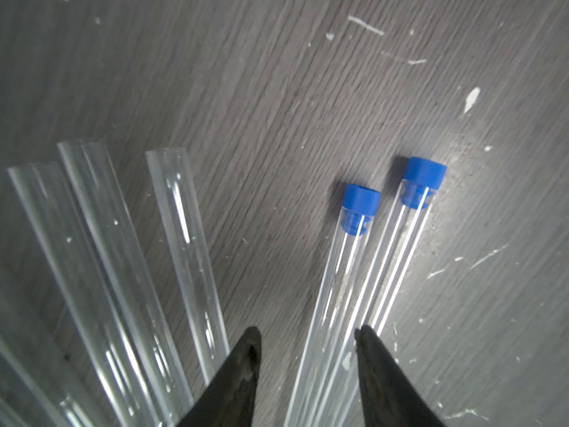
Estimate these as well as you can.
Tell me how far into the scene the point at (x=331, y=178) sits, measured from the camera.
about 11.1 cm
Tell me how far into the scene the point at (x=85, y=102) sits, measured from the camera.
about 11.1 cm
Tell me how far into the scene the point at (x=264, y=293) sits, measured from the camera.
about 12.4 cm
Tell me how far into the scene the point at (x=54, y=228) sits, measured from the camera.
about 12.3 cm
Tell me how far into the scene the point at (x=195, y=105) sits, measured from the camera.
about 10.8 cm
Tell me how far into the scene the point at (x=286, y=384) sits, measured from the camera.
about 13.4 cm
